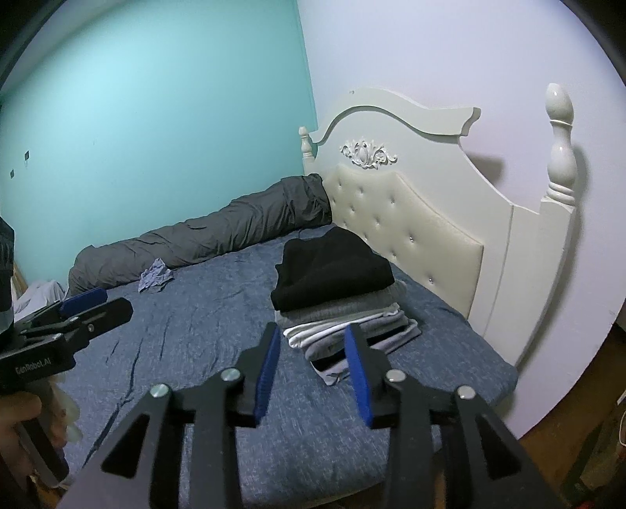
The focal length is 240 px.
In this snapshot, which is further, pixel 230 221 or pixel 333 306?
pixel 230 221

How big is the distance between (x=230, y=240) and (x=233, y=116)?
0.785 meters

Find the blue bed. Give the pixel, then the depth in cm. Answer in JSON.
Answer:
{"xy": [188, 325], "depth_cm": 75.9}

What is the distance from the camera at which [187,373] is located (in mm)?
570

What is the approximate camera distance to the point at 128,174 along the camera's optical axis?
1099 millimetres

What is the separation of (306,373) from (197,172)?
1.319 m

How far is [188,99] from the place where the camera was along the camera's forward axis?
41.43 inches

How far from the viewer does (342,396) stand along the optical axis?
46.2cm

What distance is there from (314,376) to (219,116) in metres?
1.462

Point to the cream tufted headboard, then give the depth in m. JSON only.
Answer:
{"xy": [411, 223], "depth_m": 0.678}

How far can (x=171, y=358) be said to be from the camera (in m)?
0.621

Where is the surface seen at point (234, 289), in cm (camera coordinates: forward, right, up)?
(93.4, -32.0, -9.0)

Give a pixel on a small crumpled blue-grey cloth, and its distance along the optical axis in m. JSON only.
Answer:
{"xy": [157, 280], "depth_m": 1.037}

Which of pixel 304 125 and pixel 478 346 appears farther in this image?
pixel 304 125

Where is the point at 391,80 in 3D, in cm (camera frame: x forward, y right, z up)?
(62.8, 27.9, 66.8)

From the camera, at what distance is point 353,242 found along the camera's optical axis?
0.523 metres

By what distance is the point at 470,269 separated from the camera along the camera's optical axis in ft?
1.647

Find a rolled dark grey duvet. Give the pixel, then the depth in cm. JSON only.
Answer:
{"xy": [211, 239], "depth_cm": 118.4}

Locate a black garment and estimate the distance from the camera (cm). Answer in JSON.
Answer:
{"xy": [333, 270], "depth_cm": 45.2}

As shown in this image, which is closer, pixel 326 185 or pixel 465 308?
pixel 465 308

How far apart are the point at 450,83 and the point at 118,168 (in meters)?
1.742

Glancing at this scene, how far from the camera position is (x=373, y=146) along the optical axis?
2.418 feet
